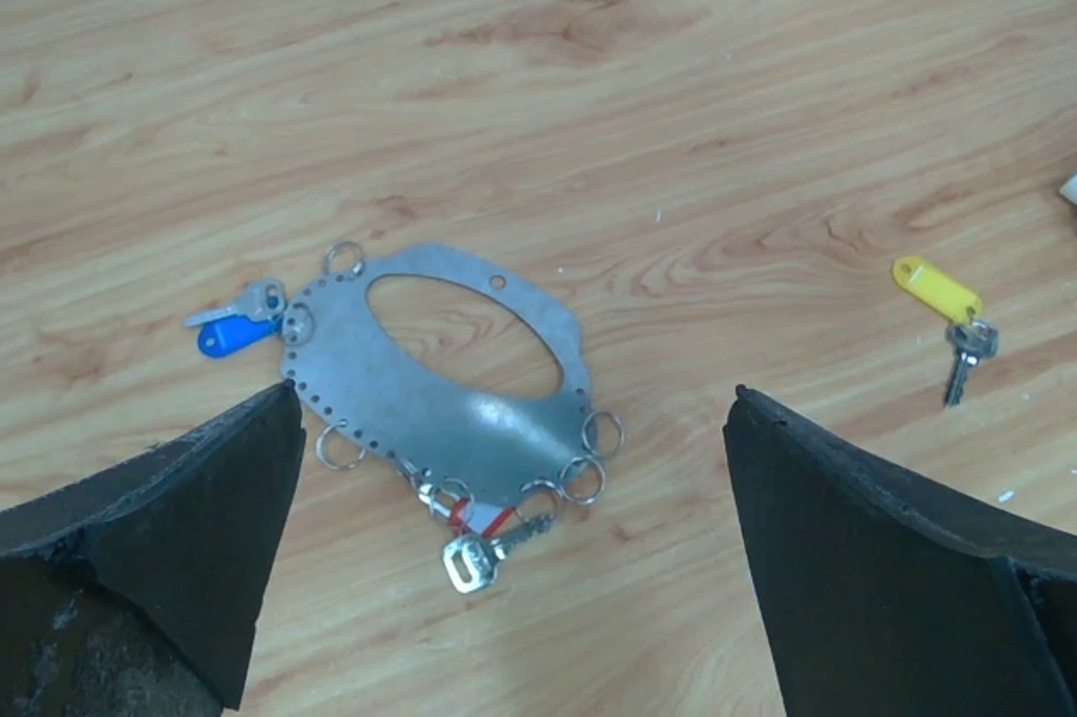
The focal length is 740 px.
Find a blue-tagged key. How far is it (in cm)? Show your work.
Pixel: (230, 333)
Edge pixels: (197, 343), (280, 323)
Size in the image = √((280 − 197)² + (343 − 323)²) = 85 px
Physical size ≈ 4.4 cm
Distance = focal length × physical size / size in the image = 740 × 4.4 / 85 = 38.3 cm
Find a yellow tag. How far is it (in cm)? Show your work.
Pixel: (924, 282)
Edge pixels: (894, 261), (975, 315)
Size in the image = √((975 − 894)² + (315 − 261)²) = 97 px
Physical size ≈ 4.9 cm
Distance = focal length × physical size / size in the image = 740 × 4.9 / 97 = 37.4 cm
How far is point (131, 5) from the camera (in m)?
0.474
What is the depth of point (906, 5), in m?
0.469
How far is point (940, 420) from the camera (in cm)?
36.3
